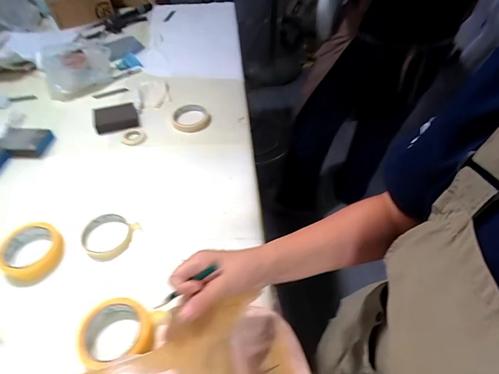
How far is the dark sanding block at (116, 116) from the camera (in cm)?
75.4
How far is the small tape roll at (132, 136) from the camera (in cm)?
73.5
